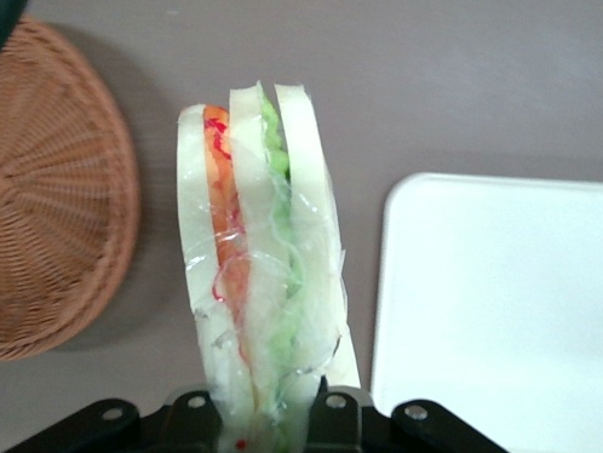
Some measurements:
Query: Distance of the surface at x=302, y=280 relative to the surface at x=196, y=44 in centimeters?
Result: 32.0cm
Query: depth of the surface at x=511, y=35
(Unit: centimeters)
Result: 36.1cm
Query: Where in the image do you see a cream tray, and how far from the camera (in centimeters)?
Result: x=541, y=322, 40.0cm
Query: Depth-wise, the surface at x=344, y=184 or the sandwich: which comes first?
Result: the sandwich
Query: Point to the reddish-brown wicker basket, then give the depth in centimeters.
Result: x=15, y=177, 40.9cm
